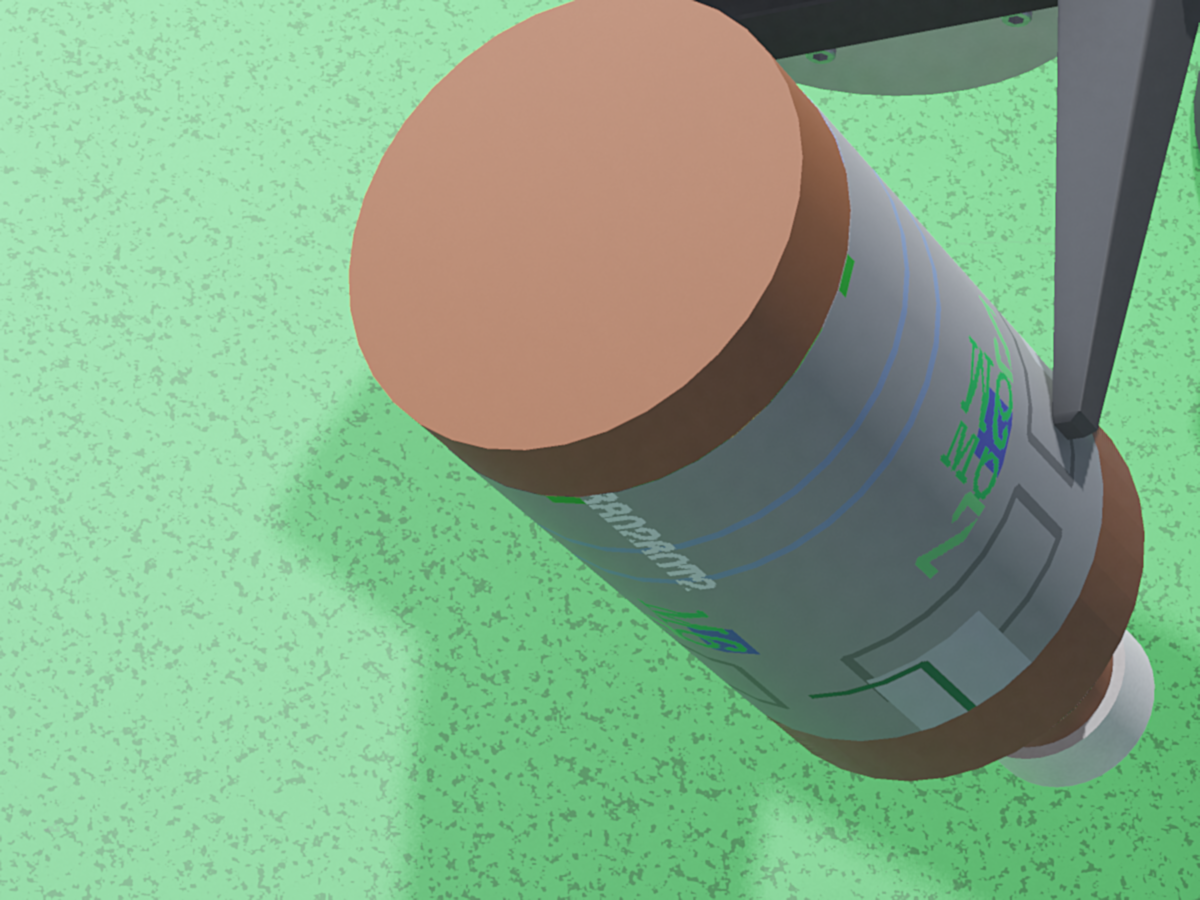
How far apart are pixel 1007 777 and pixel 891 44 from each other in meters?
0.24

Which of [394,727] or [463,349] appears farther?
[394,727]

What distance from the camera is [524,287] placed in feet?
1.84

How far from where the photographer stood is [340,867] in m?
0.84

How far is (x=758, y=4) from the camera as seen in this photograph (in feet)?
2.19

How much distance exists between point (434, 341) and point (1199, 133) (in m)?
0.44

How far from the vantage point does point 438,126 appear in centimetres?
57.9

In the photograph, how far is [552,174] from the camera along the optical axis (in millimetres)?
566

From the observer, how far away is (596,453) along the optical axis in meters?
0.55

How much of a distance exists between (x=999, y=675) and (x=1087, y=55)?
0.09 meters

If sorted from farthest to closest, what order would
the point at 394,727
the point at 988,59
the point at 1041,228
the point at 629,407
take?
the point at 1041,228, the point at 394,727, the point at 988,59, the point at 629,407

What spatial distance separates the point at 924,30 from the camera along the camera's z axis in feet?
2.19

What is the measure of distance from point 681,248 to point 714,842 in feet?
1.07

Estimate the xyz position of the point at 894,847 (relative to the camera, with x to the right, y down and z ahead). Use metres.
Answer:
(0.060, 0.081, 0.865)

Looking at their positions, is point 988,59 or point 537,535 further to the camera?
point 537,535

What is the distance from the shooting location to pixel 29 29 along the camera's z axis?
94.3 centimetres

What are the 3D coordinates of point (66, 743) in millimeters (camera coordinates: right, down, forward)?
(-107, 59, 850)
